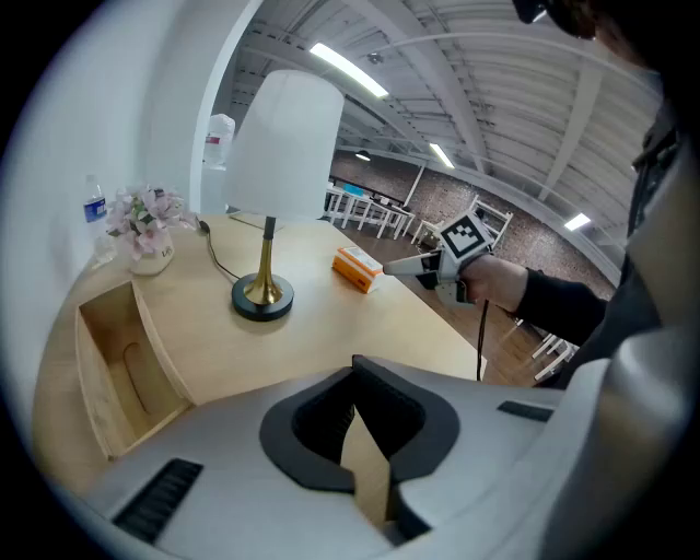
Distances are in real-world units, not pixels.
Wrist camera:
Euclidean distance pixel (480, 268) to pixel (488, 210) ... 5.316 m
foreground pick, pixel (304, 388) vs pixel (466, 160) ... pixel (304, 388)
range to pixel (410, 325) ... 0.434 m
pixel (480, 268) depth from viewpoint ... 0.226 m
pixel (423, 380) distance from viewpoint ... 0.071 m
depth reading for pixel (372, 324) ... 0.389 m
